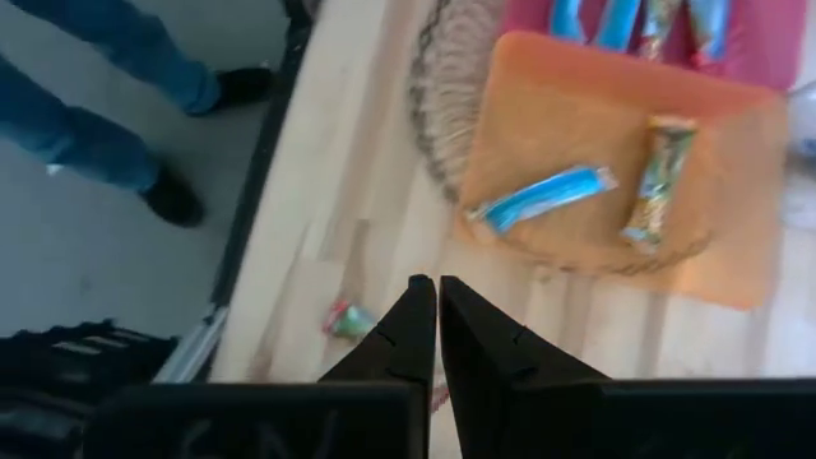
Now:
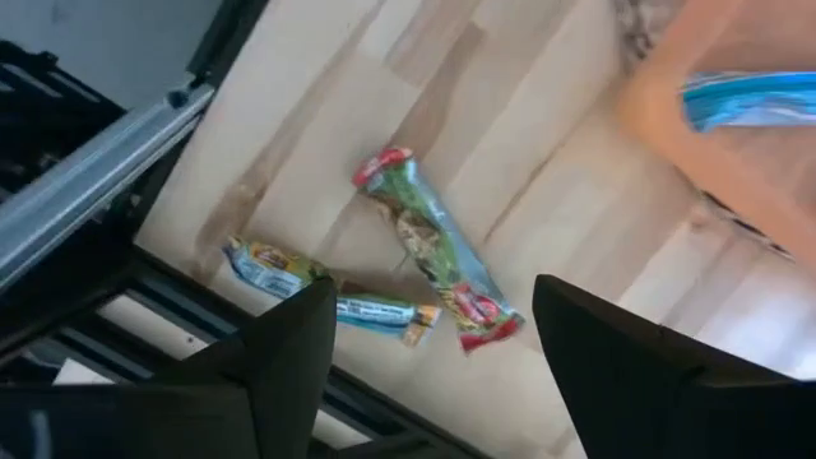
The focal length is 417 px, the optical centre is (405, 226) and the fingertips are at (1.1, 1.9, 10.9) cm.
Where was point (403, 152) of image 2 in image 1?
[345, 303]
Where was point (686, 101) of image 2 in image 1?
[487, 218]
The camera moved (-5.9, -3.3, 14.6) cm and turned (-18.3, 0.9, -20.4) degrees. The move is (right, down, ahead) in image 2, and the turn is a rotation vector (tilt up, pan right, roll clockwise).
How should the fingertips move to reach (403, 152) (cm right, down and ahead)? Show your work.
In image 1: (345, 303)
Lens distortion: small
With the camera's turn undone = (345, 303) rotated by (18.3, -0.9, 20.4) degrees = (339, 144)
Disparity in x = 339 - 403 = -64 px
Pixels from centre = 339 - 405 = -66 px
Depth = (focal length * move right - pixels from centre * move ahead) / disparity = (417 * (-5.9) - (-66) * 14.6) / (-64) = (-2460.3 - (-963.6)) / (-64) = -1496.7 / (-64) = 23.4 cm
Right of the camera = (x - centre x) * depth / focal length = (403 - 405) * 23.4 / 417 = -0.1 cm
Down from the camera = (y - centre y) * depth / focal length = (152 - 226) * 23.4 / 417 = -4.2 cm
Offset = (right, down, depth) - fingertips = (-0.1, -4.2, 23.4) - (1.1, 1.9, 10.9) = (-1.2, -6.1, 12.5) cm
Would closing now pinch that exact spot? no
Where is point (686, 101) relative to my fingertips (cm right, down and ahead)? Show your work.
In image 1: (487, 218)
Lens distortion: small
With the camera's turn undone = (487, 218) rotated by (18.3, -0.9, 20.4) degrees = (506, 113)
Disparity in x = 506 - 686 = -180 px
Pixels from centre = 506 - 405 = 101 px
Depth = (focal length * move right - pixels from centre * move ahead) / disparity = (417 * (-5.9) - 101 * 14.6) / (-180) = (-2460.3 - 1474.6) / (-180) = -3934.9 / (-180) = 21.9 cm
Right of the camera: about 15.0 cm
Down from the camera: about -6.7 cm
Offset = (right, down, depth) - fingertips = (15.0, -6.7, 21.9) - (1.1, 1.9, 10.9) = (13.9, -8.6, 11.0) cm
Would closing now pinch that exact spot? no
